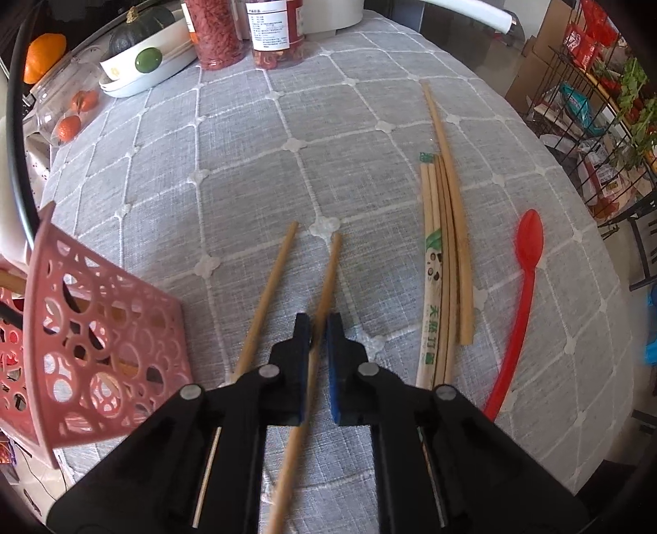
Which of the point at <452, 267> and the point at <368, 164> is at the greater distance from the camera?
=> point at <368, 164>
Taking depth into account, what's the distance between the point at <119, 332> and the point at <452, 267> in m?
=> 0.164
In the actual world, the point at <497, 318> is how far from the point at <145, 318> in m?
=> 0.187
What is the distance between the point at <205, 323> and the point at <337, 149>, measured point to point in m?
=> 0.141
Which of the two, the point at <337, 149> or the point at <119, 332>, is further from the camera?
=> point at <337, 149>
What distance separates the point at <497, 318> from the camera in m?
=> 0.120
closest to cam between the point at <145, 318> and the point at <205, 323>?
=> point at <145, 318>
